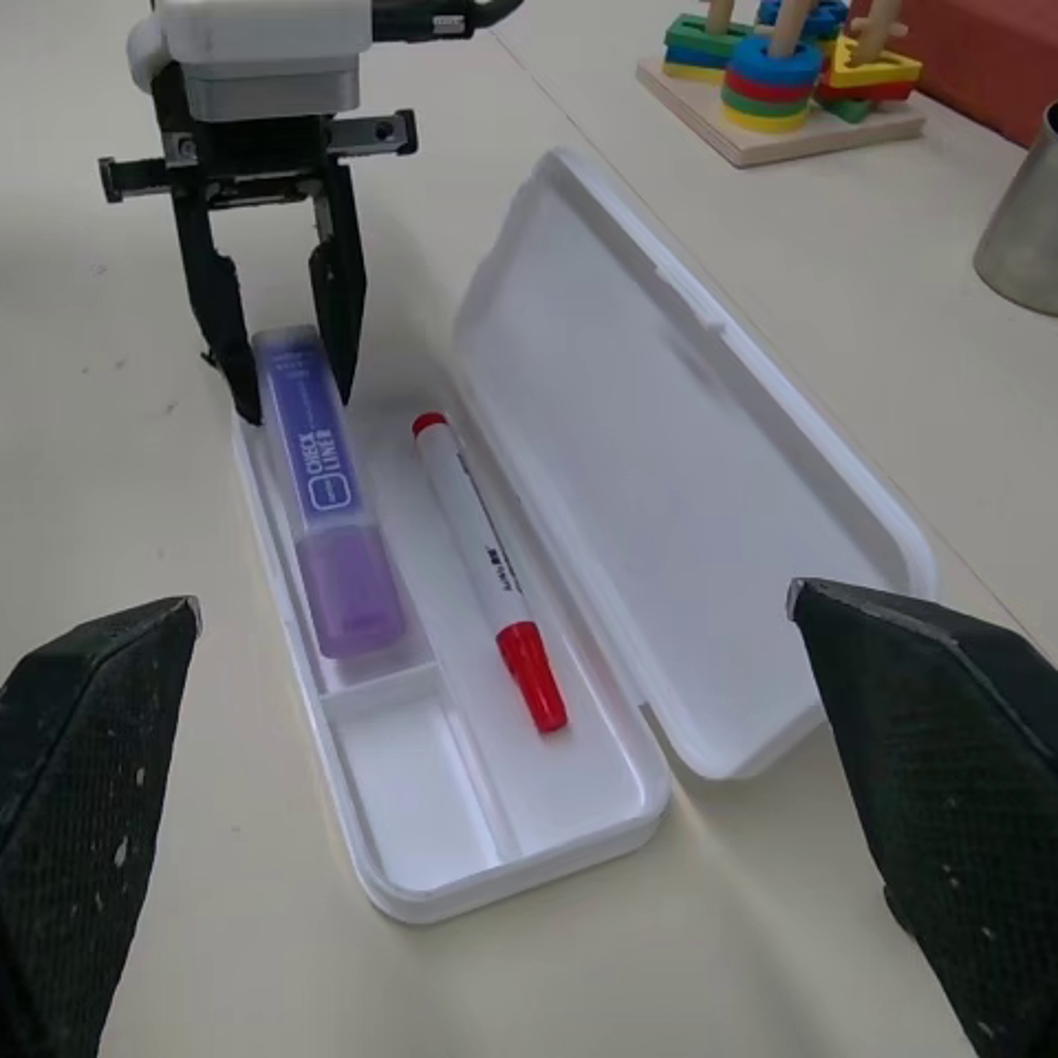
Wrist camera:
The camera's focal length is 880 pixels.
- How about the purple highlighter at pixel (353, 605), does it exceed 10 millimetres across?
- yes
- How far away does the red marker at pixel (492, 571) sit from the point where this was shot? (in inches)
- 11.0 inches
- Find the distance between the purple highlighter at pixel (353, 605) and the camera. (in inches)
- 10.1 inches
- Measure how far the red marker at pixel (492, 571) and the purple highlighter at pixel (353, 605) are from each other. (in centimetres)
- 5.0 centimetres
